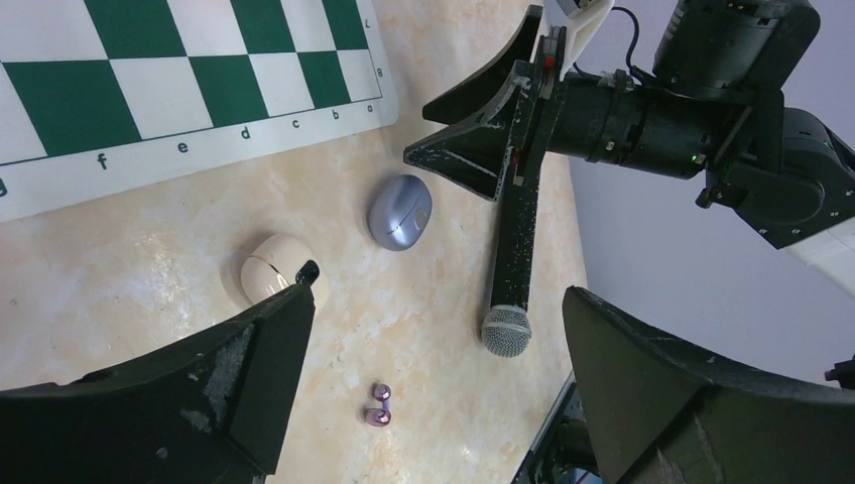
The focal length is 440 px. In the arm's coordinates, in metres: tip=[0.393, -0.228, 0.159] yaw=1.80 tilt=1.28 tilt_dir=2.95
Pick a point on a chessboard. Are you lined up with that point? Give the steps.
Chessboard: at (158, 90)
Where the gripper would land if lowered vertically: (220, 307)
Gap right in the picture: about -0.046 m
Gap up in the picture: about 0.103 m
Picture right, in the arm's axes = (cos(yaw), sin(yaw)) = (cos(1.80), sin(1.80)) = (-0.227, 0.974)
Picture up, in the arm's axes = (-sin(yaw), cos(yaw)) = (-0.974, -0.227)
Move = gap right * picture right + gap up * picture up = -0.046 * (-0.227, 0.974) + 0.103 * (-0.974, -0.227) = (-0.090, -0.068) m
New position = tip + move = (0.393, -0.228) + (-0.090, -0.068) = (0.303, -0.296) m
Length of the move = sqrt((-0.090)^2 + (-0.068)^2) = 0.113 m
Lined up (within 0.02 m)? 0.113 >= 0.02, so no
